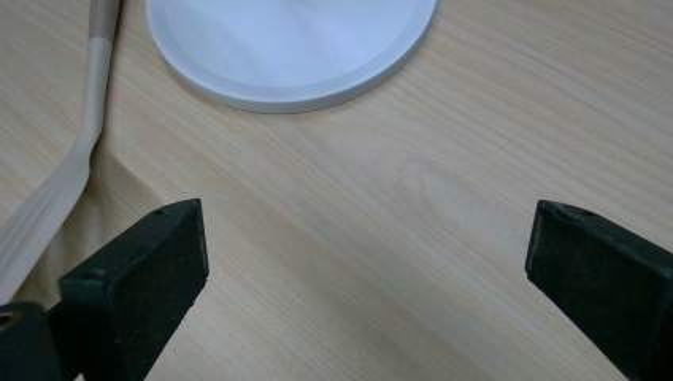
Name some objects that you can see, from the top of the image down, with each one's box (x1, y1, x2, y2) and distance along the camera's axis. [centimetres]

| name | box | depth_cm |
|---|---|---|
| white round plate | [146, 0, 436, 113] | 22.5 |
| beige spatula | [0, 0, 119, 305] | 20.0 |

